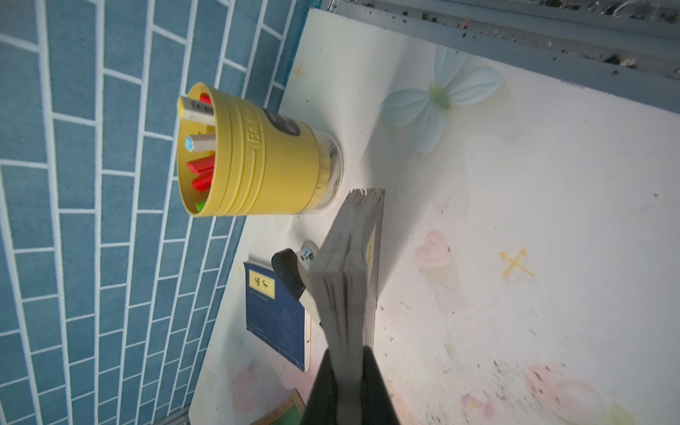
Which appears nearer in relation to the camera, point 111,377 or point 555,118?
point 555,118

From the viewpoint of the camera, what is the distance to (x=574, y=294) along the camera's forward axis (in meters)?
0.167

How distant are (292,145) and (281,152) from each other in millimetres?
16

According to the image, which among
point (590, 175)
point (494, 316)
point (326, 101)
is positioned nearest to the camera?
point (590, 175)

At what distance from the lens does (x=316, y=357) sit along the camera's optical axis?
35.3cm

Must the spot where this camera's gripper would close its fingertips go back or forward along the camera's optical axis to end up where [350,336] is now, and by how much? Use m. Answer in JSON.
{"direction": "back", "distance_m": 0.024}

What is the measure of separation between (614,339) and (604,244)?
0.058 meters

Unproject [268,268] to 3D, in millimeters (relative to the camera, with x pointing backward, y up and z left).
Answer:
(-420, -84, 128)

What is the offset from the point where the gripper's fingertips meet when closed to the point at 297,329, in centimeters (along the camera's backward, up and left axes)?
(-26.9, -10.8, 6.7)

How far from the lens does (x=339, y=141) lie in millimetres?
317

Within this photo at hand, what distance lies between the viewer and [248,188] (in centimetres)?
22.1

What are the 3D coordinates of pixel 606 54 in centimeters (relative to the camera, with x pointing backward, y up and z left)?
(-17.0, 10.9, -18.9)

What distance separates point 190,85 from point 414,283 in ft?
1.287

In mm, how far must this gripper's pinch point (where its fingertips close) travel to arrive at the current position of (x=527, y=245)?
172

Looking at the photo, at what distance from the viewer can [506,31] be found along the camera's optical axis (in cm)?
20.9

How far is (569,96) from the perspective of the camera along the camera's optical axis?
16.9cm

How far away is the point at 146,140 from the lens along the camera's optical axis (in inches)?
13.66

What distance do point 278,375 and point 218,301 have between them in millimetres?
300

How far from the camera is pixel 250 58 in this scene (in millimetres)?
372

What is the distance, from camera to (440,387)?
230 mm

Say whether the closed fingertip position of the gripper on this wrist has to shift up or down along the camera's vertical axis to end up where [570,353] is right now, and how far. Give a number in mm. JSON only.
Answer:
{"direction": "down", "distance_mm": 39}

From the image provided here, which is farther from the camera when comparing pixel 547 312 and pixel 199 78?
pixel 199 78

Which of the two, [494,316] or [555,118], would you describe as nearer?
[555,118]

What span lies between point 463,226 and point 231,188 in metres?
0.209

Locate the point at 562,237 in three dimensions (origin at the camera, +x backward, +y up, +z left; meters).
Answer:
(-0.171, -0.013, -0.159)

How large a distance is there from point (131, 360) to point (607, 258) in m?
0.820

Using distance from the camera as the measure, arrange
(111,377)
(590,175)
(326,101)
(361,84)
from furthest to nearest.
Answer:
(111,377)
(326,101)
(361,84)
(590,175)
